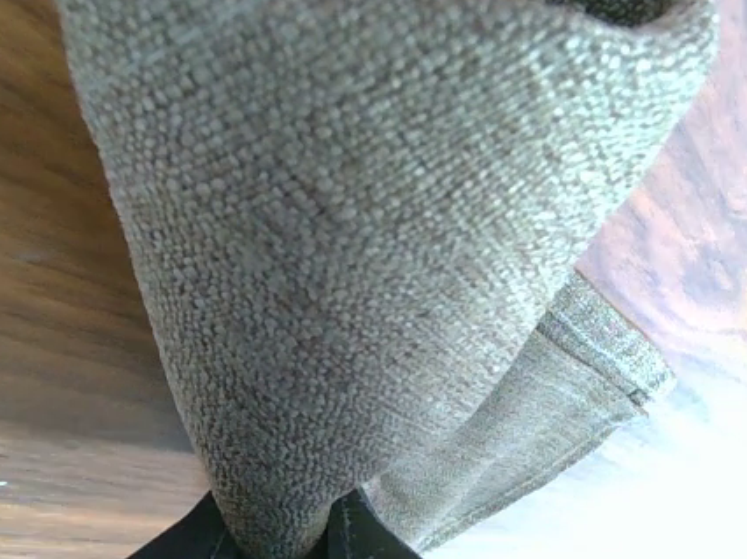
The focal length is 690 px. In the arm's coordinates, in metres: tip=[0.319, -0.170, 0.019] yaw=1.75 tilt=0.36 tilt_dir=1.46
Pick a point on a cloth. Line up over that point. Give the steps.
Cloth: at (369, 144)
Spot straight below the gripper: (281, 440)
Error right in the image ≈ 0.006 m
Error up in the image ≈ 0.091 m
Image right, in the arm's axes = (cos(yaw), sin(yaw)) = (cos(1.75), sin(1.75)) = (-0.178, 0.984)
Image up, in the arm's axes = (-sin(yaw), cos(yaw)) = (-0.984, -0.178)
Move = error right * image right + error up * image up = 0.006 * (-0.178, 0.984) + 0.091 * (-0.984, -0.178) = (-0.091, -0.010) m
Target = tip + move = (0.319, -0.170) + (-0.091, -0.010) = (0.228, -0.180) m
Distance to move = sqrt((-0.091)^2 + (-0.010)^2) = 0.092 m
Lined up to begin with (within 0.02 m)? 0.092 >= 0.02, so no
